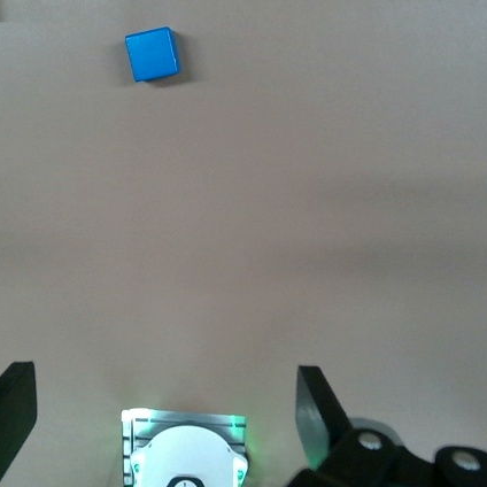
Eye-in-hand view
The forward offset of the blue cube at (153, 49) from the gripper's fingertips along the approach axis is 33.9 centimeters.
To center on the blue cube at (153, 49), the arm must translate left.
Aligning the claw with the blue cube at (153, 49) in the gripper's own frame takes 3.7 centimeters to the left and 19.8 centimeters up.
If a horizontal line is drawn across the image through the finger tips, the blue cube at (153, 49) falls above it.
